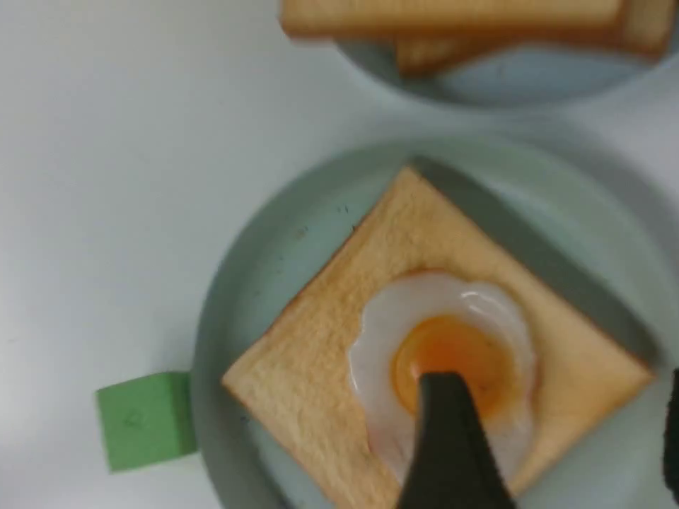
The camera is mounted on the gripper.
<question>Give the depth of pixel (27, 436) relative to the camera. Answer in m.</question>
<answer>Maybe 0.310 metres.</answer>
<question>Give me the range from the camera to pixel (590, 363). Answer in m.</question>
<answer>That's 0.226 metres.</answer>
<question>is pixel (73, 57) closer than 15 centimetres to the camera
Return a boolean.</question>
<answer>False</answer>
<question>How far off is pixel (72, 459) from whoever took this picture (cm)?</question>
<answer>That's 30.1 centimetres.</answer>
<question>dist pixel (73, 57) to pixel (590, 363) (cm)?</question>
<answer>About 27.9 centimetres, straight-line.</answer>
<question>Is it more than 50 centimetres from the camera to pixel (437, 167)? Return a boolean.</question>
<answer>False</answer>
